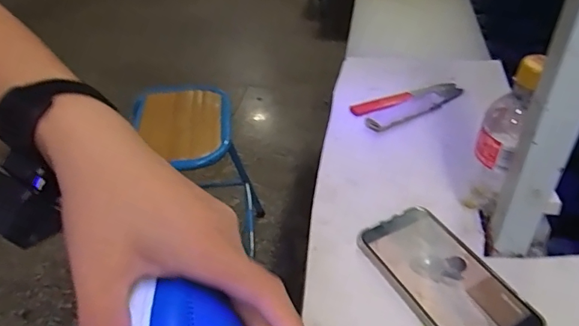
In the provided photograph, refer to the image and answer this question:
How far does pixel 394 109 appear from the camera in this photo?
23.62 inches

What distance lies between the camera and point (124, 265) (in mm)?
241

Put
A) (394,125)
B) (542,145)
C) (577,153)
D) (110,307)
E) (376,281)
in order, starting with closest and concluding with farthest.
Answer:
(110,307)
(542,145)
(376,281)
(394,125)
(577,153)

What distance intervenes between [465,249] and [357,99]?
0.287m

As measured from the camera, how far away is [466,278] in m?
0.385

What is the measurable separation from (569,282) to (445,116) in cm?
28.4

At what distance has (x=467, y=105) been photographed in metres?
0.621

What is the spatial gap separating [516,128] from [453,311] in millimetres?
165

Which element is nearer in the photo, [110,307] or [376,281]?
[110,307]

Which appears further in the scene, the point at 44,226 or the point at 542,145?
the point at 542,145

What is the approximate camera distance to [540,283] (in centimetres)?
37.4

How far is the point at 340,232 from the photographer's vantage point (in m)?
0.450

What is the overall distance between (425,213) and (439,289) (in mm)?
89

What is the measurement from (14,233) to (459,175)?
0.414 m

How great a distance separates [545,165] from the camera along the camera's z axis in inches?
13.70

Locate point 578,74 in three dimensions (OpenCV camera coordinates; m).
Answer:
(0.186, -0.057, 0.291)

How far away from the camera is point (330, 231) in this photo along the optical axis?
45.3 cm

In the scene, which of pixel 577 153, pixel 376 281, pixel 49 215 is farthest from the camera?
pixel 577 153

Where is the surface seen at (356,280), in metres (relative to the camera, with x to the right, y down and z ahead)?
(0.061, 0.106, 0.409)

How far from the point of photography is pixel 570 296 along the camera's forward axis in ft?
1.189

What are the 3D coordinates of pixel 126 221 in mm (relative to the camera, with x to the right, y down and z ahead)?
(-84, 31, 246)

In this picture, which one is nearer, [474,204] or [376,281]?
[376,281]

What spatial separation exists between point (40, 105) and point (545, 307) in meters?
0.390
